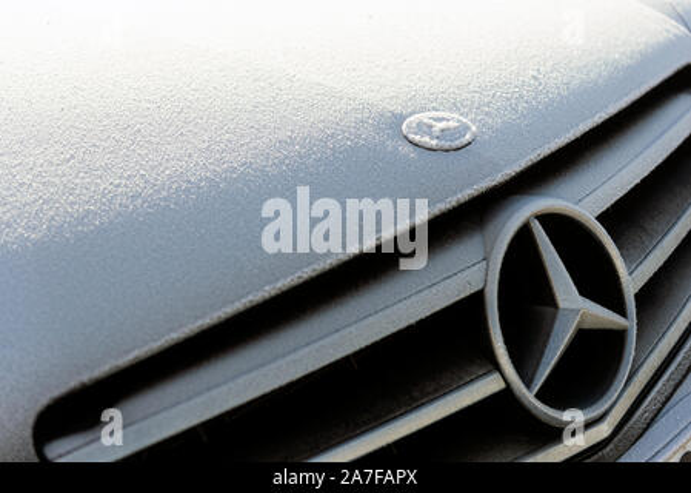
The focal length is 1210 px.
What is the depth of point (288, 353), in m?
0.827
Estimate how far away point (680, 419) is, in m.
0.975
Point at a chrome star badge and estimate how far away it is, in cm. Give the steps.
Location: (559, 308)
Edges: (534, 197), (587, 421)
Size in pixels = √((587 − 534)² + (421 − 197)²) = 230 px
True size ≈ 17.7 cm
Distance = focal length × true size / size in pixels = 1210 × 17.7 / 230 = 93.1 cm
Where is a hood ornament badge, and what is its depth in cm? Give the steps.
Location: (439, 131)
Edges: (402, 128), (476, 133)
Size in pixels = √((476 − 402)² + (133 − 128)²) = 74 px
True size ≈ 5.7 cm
Distance = focal length × true size / size in pixels = 1210 × 5.7 / 74 = 93.2 cm
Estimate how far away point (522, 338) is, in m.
0.919
